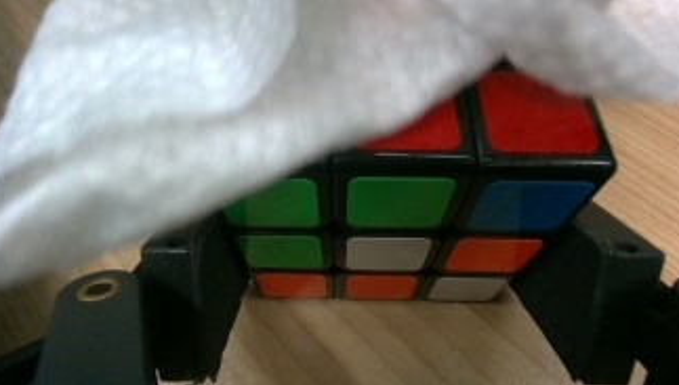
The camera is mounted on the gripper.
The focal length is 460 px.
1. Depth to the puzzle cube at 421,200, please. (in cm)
6.4
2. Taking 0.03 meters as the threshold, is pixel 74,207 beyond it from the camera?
Yes
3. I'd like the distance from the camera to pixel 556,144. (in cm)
5.9
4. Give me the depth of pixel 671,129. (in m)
0.132
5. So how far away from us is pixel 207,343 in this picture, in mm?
67
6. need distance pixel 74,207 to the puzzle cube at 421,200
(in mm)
48
